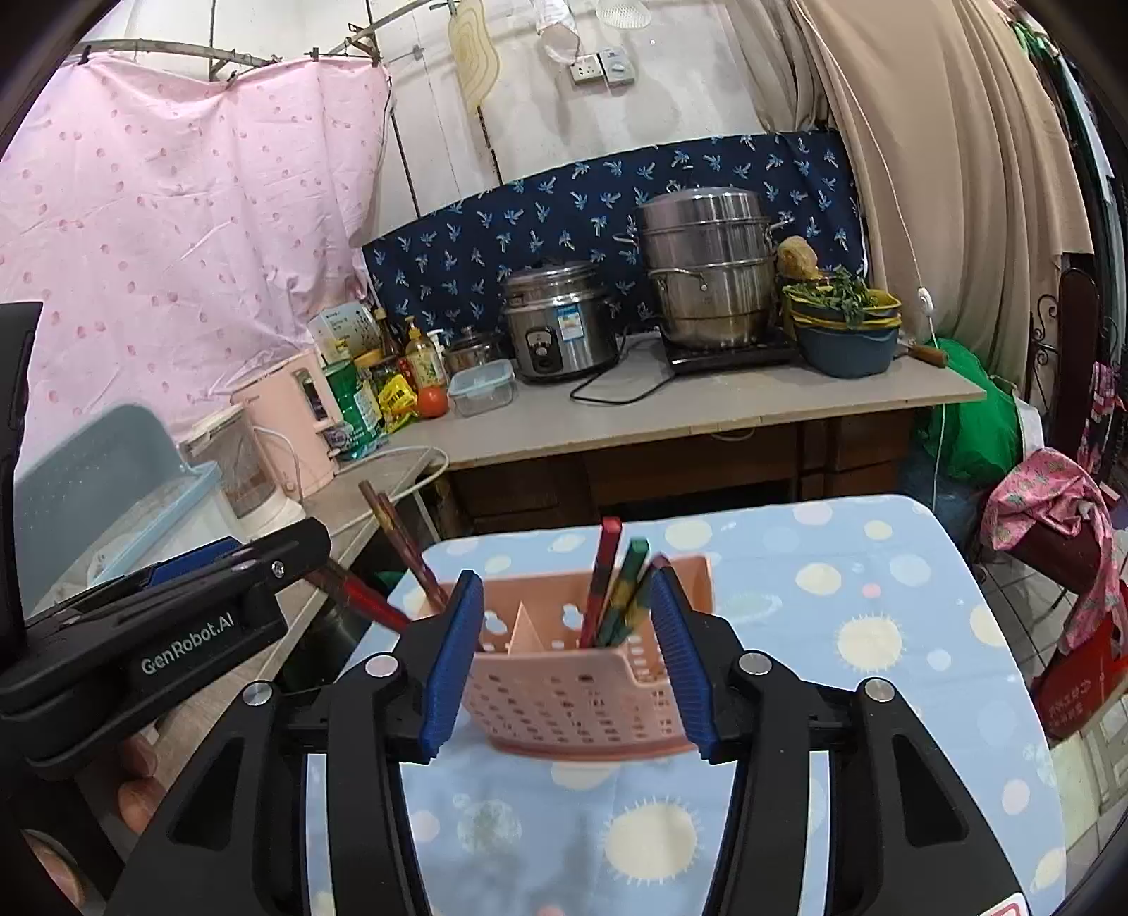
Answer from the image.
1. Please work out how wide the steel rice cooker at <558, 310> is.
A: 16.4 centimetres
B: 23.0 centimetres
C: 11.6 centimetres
B
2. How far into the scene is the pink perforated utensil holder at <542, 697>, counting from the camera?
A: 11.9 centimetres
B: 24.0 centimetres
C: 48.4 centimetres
B
